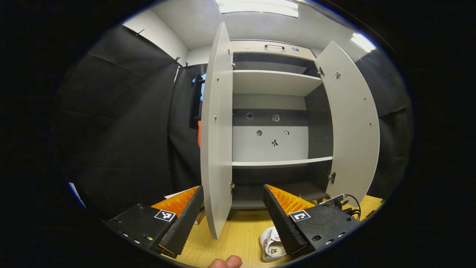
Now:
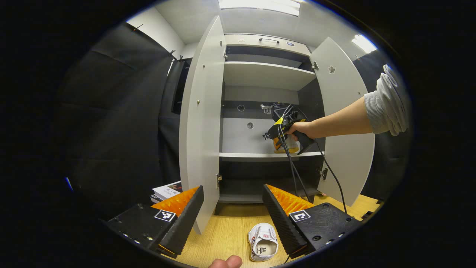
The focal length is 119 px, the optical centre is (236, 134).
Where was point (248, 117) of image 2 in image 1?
[257, 125]
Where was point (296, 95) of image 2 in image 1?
[302, 101]
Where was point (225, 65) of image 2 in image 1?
[233, 74]
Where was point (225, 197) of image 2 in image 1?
[237, 203]
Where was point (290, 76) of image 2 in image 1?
[297, 83]
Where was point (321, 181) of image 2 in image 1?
[330, 185]
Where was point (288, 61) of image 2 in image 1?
[293, 67]
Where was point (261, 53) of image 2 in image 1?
[267, 60]
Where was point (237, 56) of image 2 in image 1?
[243, 63]
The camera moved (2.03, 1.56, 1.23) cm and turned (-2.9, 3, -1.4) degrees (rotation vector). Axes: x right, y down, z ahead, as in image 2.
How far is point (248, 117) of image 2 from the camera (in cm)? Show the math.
Same point in image 1: (257, 125)
Lens distortion: small
With the camera's turn undone = (257, 125) rotated by (2.9, -3, 1.4) degrees = (251, 119)
Shift in x = 251 − 248 = 3 px, too small to triangulate
Depth ≈ 63.2 cm
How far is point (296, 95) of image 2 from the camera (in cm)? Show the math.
Same point in image 1: (302, 101)
Lens distortion: too large to triangulate
Depth ≈ 63.5 cm
